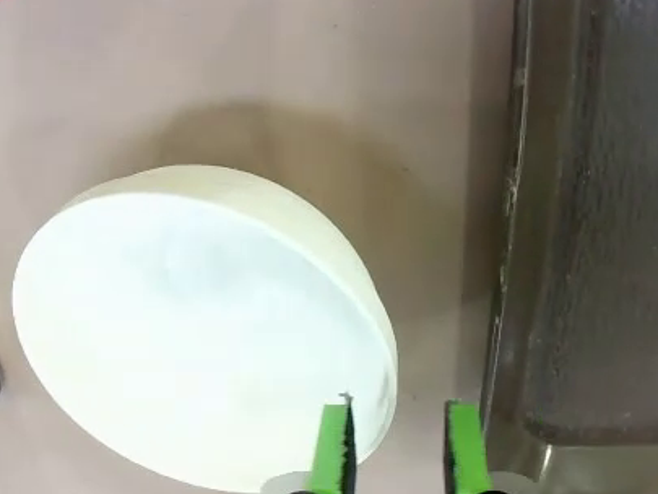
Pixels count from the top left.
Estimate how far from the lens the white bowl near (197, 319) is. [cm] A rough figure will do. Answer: Approx. 18 cm.
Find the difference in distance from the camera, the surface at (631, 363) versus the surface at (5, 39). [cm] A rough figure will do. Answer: Approx. 3 cm.
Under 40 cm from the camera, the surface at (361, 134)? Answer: Yes.
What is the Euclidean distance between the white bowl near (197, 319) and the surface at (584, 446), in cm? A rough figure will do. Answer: Approx. 16 cm.
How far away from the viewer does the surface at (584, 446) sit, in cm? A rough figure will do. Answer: Approx. 22 cm.
